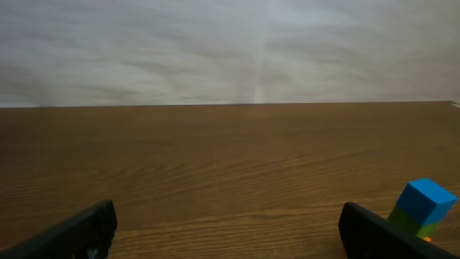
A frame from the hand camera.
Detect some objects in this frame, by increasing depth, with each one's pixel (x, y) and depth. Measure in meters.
blue cube: [424, 200]; 0.215 m
green cube: [397, 217]; 0.238 m

